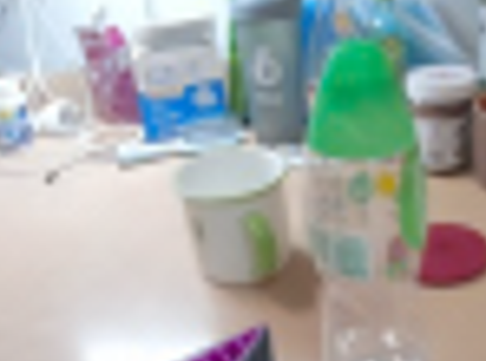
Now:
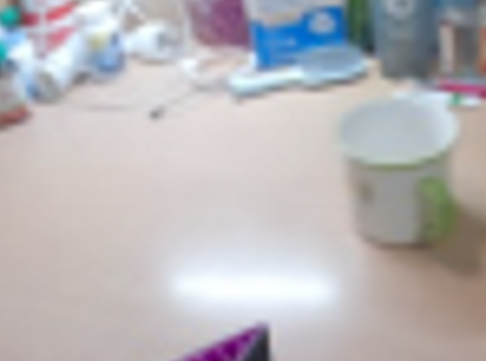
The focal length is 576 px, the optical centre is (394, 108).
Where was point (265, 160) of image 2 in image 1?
[138, 216]
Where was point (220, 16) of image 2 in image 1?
[117, 94]
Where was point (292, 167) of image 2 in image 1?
[160, 221]
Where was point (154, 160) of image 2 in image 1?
[43, 217]
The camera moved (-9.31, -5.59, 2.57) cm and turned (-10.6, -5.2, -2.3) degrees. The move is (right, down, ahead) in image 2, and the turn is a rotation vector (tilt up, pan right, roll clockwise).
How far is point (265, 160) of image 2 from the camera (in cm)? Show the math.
In image 1: (138, 216)
Lens distortion: too large to triangulate
Depth by eye ≈ 57.7 cm
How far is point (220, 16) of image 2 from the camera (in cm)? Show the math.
In image 1: (117, 94)
Lens distortion: too large to triangulate
Depth by eye ≈ 77.4 cm
